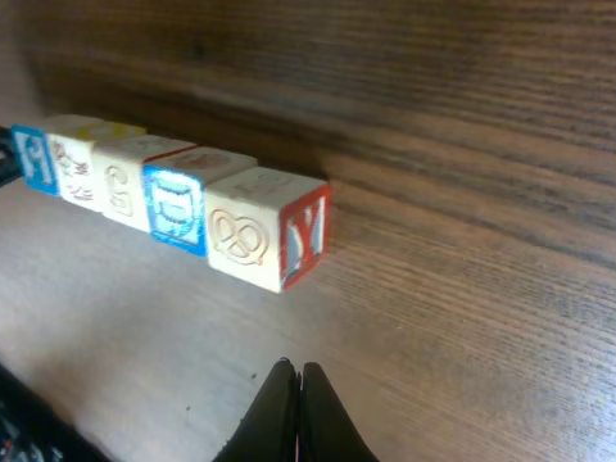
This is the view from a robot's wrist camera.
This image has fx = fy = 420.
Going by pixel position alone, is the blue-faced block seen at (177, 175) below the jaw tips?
No.
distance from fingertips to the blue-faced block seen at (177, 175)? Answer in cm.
I'd put it at 7.8 centimeters.
